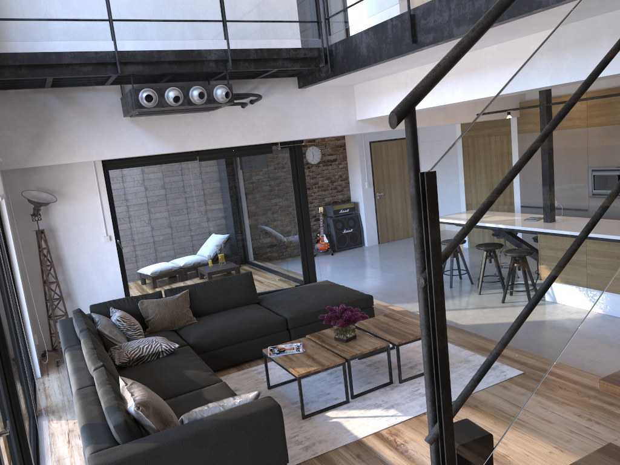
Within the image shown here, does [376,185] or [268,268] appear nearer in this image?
[268,268]

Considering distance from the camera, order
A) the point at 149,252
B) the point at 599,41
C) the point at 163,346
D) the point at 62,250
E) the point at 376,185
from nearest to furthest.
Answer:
the point at 599,41, the point at 163,346, the point at 62,250, the point at 149,252, the point at 376,185

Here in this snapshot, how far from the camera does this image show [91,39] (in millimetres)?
4810

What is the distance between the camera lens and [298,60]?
5.84 meters

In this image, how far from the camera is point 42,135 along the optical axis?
537 cm

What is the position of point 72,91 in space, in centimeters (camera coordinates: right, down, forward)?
(-241, -151, 545)

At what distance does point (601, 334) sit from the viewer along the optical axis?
17.5 feet

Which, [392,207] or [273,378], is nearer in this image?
[273,378]

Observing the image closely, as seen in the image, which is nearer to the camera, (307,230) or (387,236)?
(307,230)

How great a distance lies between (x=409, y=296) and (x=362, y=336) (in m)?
3.03

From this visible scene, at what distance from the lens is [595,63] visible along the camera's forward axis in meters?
1.29

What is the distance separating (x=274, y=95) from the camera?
6478 millimetres

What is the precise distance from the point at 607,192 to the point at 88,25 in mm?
4737

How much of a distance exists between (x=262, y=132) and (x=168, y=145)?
3.77ft

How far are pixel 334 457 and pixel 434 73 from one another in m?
2.86

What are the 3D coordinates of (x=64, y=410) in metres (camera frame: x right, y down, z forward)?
(-2.06, 1.42, 4.50)

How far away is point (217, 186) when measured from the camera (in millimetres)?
7158

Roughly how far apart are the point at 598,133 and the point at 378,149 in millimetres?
9820

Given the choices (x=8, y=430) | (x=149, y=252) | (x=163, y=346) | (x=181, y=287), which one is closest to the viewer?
(x=8, y=430)

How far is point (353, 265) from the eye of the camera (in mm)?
9553

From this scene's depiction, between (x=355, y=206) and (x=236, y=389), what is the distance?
697 cm

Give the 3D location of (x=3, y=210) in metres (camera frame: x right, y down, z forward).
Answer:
(-2.87, -0.28, 5.02)

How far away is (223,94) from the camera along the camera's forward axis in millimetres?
5362
